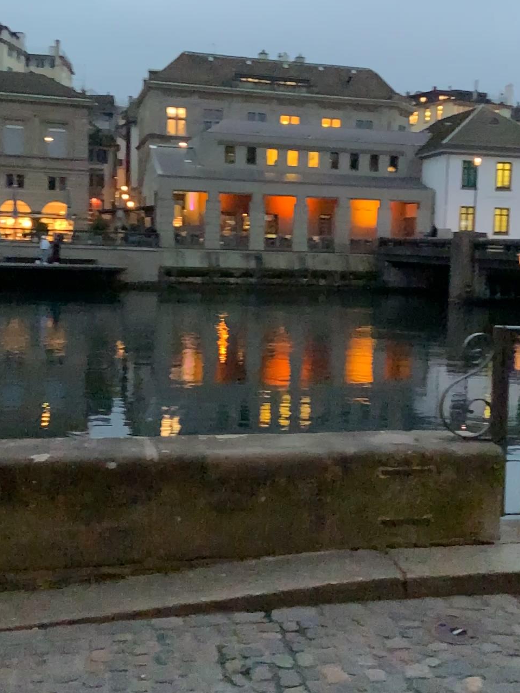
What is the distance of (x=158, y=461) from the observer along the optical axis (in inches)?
154

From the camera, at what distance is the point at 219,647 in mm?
3207

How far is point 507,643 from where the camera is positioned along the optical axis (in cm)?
322

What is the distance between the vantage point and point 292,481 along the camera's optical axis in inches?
157

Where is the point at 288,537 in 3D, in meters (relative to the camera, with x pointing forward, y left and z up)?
(3.96, -0.13, -0.87)

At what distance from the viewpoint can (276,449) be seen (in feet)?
13.3

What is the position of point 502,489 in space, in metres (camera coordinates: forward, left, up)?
(4.26, -1.21, -0.71)

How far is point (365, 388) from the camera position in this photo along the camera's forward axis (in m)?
4.23

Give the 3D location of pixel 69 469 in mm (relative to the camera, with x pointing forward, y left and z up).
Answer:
(3780, 824, -531)

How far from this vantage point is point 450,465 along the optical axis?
4.15 metres

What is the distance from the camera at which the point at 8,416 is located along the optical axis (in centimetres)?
395

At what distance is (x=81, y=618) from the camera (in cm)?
346
